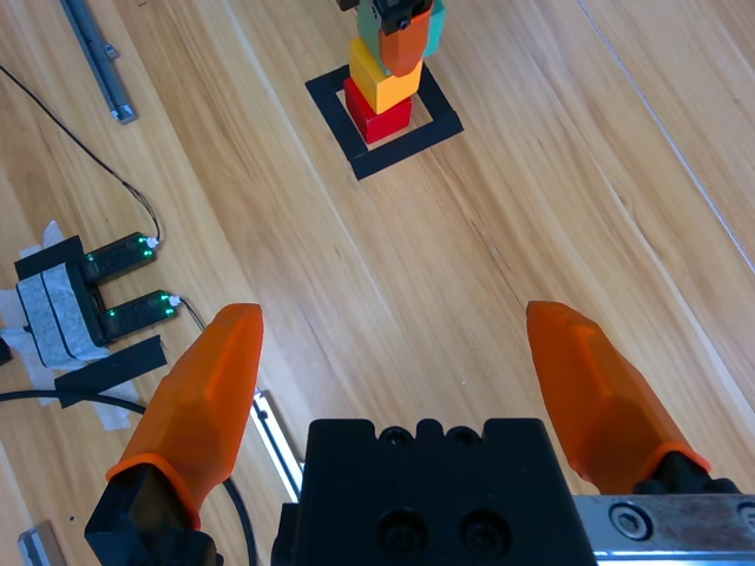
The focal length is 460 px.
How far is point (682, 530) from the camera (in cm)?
7.2
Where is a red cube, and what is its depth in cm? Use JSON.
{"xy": [375, 126], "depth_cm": 37.1}
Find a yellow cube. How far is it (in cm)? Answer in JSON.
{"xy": [383, 91], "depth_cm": 32.6}
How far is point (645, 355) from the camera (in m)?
0.370
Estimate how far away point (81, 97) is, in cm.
39.7
